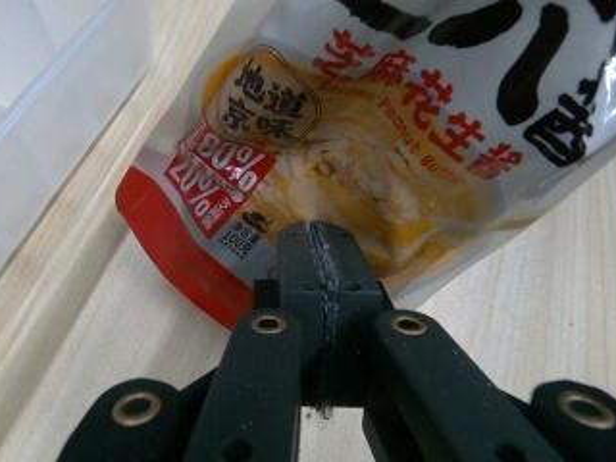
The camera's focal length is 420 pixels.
the spot at column 129, row 187 z distance from camera: 0.118m.
dist the spot at column 293, row 139 to the spot at column 79, row 95: 0.075m.
the spot at column 291, row 249 distance to camera: 0.089m.
